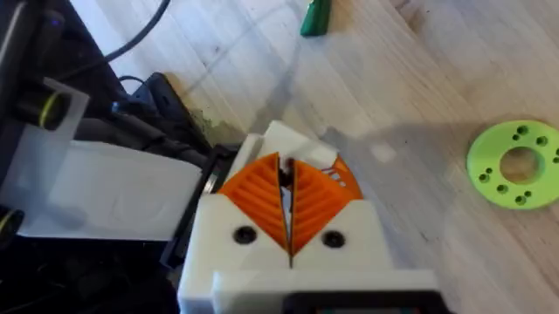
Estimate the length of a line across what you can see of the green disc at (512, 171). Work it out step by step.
Actual span ≈ 8.7 cm
Endpoints: (512, 121), (512, 208)
Span in pixels = 208 − 121 = 87 px
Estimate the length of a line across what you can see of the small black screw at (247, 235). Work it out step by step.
Actual span ≈ 1.0 cm
Endpoints: (233, 235), (256, 235)
Span in pixels = 256 − 233 = 23 px
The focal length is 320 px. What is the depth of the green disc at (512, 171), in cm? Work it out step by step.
Depth = focal length × actual span ÷ span in pixels = 320 × 8.7 ÷ 87 = 32.0 cm
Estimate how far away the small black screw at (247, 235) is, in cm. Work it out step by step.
Depth = focal length × actual span ÷ span in pixels = 320 × 1.0 ÷ 23 = 13.9 cm
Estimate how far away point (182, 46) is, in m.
0.447
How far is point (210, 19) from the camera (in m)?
0.430
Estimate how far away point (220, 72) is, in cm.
43.0
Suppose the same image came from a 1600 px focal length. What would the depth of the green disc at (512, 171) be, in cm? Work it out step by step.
Depth = focal length × actual span ÷ span in pixels = 1600 × 8.7 ÷ 87 = 160.0 cm
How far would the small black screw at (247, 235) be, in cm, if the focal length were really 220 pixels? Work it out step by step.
Depth = focal length × actual span ÷ span in pixels = 220 × 1.0 ÷ 23 = 9.6 cm
